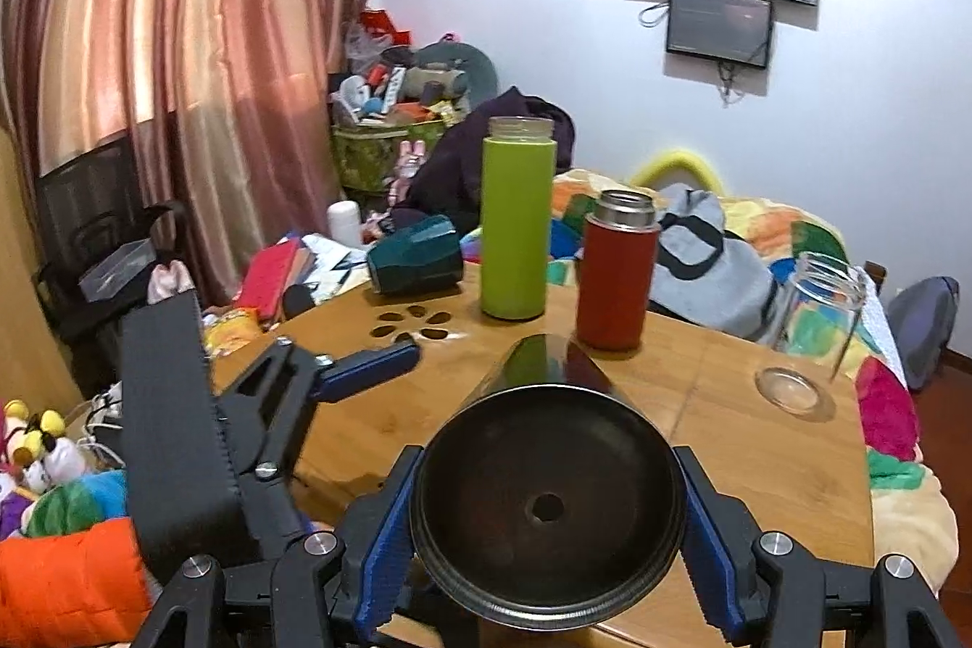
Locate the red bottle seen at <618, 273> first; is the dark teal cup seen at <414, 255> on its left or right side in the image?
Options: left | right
left
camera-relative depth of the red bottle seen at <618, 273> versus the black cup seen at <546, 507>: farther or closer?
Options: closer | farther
farther
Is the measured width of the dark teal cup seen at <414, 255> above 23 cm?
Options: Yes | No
No
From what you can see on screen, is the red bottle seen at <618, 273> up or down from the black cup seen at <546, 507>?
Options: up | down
up
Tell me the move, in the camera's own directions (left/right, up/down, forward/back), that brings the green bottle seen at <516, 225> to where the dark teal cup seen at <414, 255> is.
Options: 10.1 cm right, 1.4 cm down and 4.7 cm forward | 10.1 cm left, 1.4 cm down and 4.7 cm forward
10.1 cm left, 1.4 cm down and 4.7 cm forward
